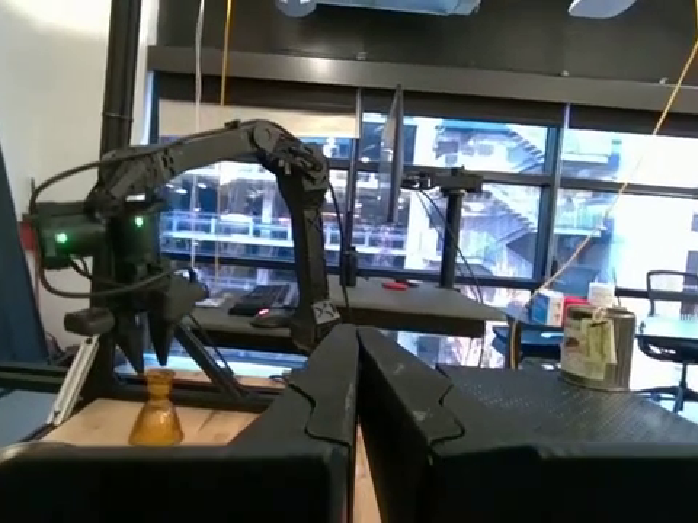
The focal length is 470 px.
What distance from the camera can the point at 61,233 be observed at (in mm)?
494

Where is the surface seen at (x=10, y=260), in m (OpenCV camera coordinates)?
(-2.251, -0.005, 2.962)

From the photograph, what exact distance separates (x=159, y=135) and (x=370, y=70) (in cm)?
168.7

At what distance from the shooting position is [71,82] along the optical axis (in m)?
3.062

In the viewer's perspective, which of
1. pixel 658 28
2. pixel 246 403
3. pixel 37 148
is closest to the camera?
pixel 246 403

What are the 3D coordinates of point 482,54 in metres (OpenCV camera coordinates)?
(0.943, -1.483, 3.432)

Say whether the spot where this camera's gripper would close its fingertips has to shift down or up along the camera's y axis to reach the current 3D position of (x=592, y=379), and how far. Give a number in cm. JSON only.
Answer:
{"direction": "down", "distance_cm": 12.0}

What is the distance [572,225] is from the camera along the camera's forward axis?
3.593 m

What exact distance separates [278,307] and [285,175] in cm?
57.6

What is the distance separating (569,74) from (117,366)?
11.907 feet

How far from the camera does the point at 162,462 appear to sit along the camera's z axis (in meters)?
0.033

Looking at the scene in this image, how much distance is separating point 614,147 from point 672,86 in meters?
0.520

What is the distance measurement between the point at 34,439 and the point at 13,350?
9.627 feet

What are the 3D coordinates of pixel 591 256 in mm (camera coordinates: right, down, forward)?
(1776, -37, 3585)

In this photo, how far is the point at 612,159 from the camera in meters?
3.580

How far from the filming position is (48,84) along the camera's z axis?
2950 mm

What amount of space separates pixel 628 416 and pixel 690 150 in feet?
12.787

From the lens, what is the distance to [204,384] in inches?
31.55

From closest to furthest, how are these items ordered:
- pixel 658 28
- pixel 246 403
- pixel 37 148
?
pixel 246 403 < pixel 37 148 < pixel 658 28

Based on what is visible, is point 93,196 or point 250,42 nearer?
point 93,196

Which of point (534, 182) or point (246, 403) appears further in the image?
point (534, 182)

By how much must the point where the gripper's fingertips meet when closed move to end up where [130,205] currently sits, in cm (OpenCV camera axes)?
(-26.3, -8.6, 43.2)

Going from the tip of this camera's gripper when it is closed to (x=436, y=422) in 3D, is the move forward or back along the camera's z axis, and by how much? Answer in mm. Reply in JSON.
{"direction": "back", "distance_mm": 46}

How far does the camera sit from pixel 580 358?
0.580 m

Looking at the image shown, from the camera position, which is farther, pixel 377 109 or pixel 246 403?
pixel 377 109

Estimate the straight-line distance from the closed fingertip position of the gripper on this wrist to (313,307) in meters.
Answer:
0.624

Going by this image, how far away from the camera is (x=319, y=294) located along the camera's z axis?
2.410 feet
